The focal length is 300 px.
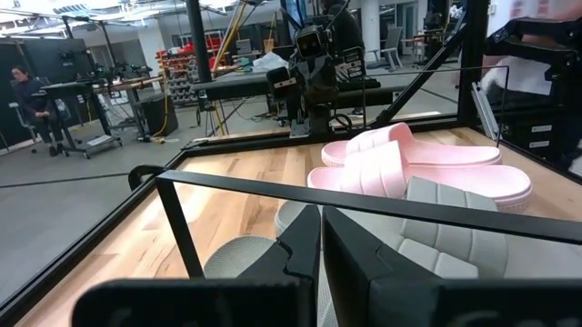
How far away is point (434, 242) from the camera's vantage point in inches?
8.51

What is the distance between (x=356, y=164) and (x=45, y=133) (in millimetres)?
4509

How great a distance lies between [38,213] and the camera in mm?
2248

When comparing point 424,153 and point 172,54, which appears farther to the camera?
point 172,54

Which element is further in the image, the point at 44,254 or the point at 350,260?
the point at 44,254

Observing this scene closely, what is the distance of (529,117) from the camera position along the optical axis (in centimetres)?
75.7

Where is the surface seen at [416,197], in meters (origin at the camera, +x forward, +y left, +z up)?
(0.263, -0.111, -0.028)

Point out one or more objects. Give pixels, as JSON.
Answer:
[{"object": "grey slides", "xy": [446, 245]}]

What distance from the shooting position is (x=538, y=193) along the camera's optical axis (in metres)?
0.440

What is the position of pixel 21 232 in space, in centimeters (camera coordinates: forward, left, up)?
(202.4, 189.3, -46.7)

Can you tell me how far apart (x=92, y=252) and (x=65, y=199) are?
2.516 metres

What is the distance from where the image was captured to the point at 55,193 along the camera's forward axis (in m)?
2.520

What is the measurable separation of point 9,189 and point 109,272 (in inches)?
131.42

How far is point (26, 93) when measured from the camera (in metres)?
3.435

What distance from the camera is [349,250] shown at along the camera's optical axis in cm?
7.0

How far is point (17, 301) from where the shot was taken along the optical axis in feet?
1.123

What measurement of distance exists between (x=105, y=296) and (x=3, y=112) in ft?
16.205

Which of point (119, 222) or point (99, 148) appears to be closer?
point (119, 222)
